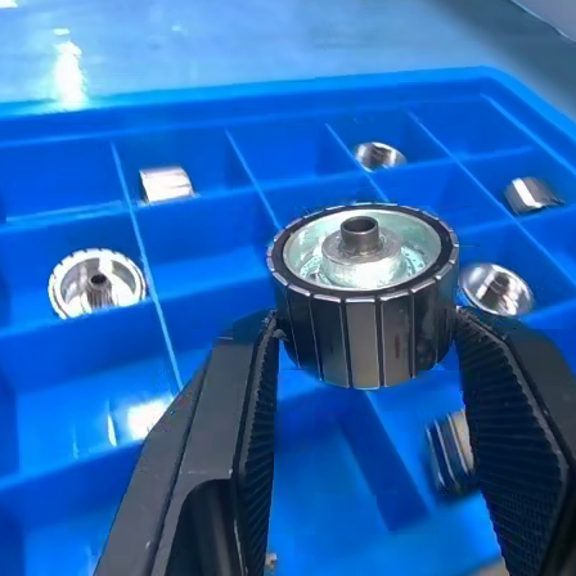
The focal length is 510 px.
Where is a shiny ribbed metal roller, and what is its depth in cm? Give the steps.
Pixel: (364, 273)
Opposite edges: (277, 295), (454, 295)
Apparent span = 454 - 277 = 177 px
Physical span ≈ 3.2 cm
Depth = focal length · physical span / apparent span = 510 · 3.2 / 177 = 9.2 cm
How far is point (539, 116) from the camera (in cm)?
25.7
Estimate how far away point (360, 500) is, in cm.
17.3
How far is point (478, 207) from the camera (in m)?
0.24
